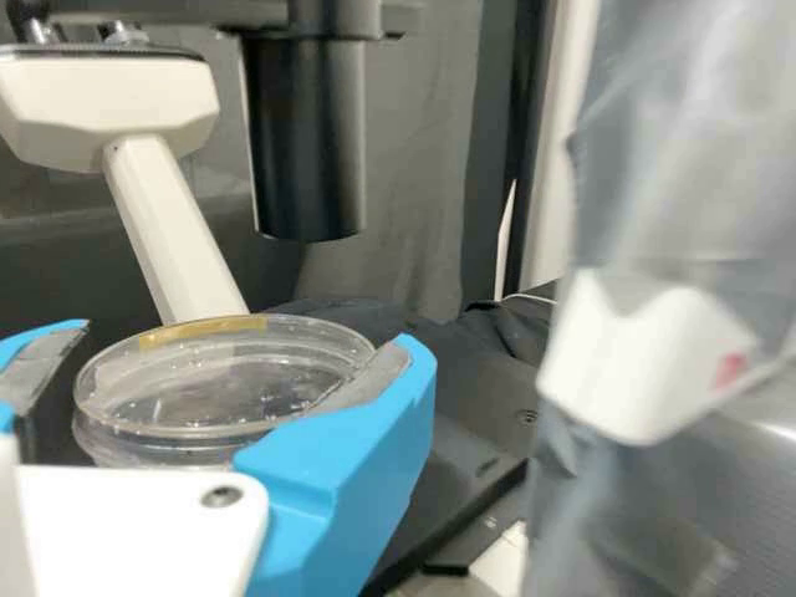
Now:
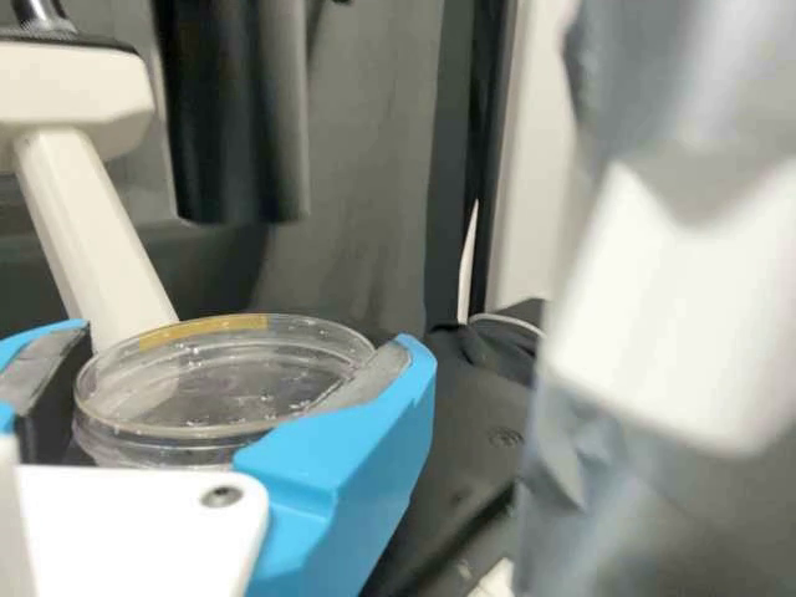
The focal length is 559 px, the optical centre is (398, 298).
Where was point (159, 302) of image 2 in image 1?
[229, 290]
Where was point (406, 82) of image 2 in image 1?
[448, 67]
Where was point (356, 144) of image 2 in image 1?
[398, 129]
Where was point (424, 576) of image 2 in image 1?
[456, 525]
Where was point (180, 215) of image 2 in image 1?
[262, 230]
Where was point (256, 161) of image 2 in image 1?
[324, 188]
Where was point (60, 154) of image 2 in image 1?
[143, 159]
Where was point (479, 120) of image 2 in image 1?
[520, 103]
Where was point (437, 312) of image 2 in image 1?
[473, 292]
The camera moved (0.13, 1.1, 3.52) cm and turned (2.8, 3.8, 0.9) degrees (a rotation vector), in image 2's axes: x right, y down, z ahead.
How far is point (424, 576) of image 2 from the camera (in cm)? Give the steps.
Same point in image 1: (456, 525)
Lens distortion: small
Corrected for the turn = (456, 525) rotated by (-2.8, -3.8, -0.9) degrees = (423, 556)
Shift in y = 556 − 576 = -20 px
Pixels from centre = 556 − 298 = 258 px
Depth = (focal length × move down − pixels from centre × move ahead) ÷ shift = (559 × 1.1 − 258 × 3.52) ÷ (-20) = (614.9 − 908.16) ÷ (-20) = -293.26 ÷ (-20) = 14.7 cm
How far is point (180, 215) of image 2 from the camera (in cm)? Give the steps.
Same point in image 1: (262, 230)
Lens distortion: small
Corrected for the turn = (262, 230) rotated by (-2.8, -3.8, -0.9) degrees = (222, 259)
Shift in y = 259 − 215 = 44 px
Pixels from centre = 259 − 298 = -39 px
Depth = (focal length × move down − pixels from centre × move ahead) ÷ shift = (559 × 1.1 − (-39) × 3.52) ÷ 44 = (614.9 − (-137.28)) ÷ 44 = 752.18 ÷ 44 = 17.1 cm
